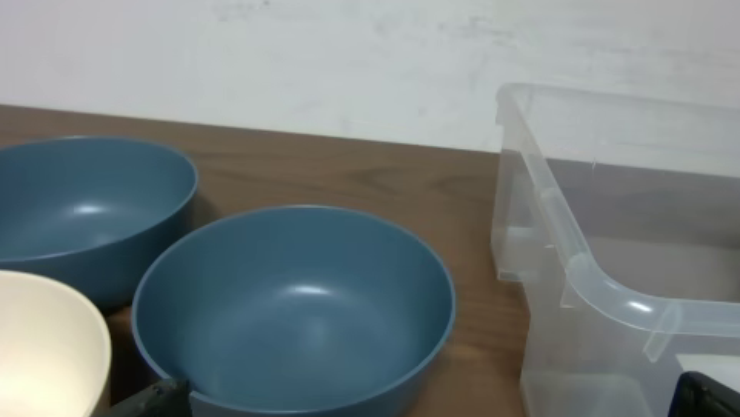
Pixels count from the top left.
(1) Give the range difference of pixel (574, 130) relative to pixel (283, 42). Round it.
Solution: -17 centimetres
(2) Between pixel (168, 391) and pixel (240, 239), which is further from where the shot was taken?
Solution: pixel (240, 239)
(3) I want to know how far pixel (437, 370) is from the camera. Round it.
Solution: 31 centimetres
